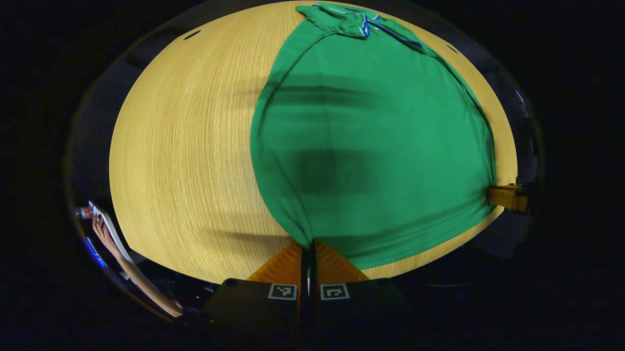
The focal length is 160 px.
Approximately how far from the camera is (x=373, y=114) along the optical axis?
13.5cm

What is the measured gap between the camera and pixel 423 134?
14.2 centimetres

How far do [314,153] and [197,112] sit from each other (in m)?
0.135

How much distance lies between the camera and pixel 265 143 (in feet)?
0.437

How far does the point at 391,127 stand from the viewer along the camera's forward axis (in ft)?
0.454

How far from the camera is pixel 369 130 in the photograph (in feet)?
0.450

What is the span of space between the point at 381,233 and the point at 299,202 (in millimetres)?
97

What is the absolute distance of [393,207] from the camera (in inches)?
5.86

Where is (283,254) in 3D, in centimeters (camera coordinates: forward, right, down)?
(11.4, -2.4, 7.3)

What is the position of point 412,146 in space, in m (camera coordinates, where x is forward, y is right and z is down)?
(0.143, 0.107, -0.036)

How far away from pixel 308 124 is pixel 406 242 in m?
0.189

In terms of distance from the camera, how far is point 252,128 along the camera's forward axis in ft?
0.419

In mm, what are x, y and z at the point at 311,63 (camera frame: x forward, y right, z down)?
(122, -1, -128)

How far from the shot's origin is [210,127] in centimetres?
12.7

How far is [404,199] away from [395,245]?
65 mm

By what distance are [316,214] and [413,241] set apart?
0.136m

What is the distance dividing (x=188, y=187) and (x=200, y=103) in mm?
104

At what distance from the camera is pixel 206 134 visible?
12.8cm
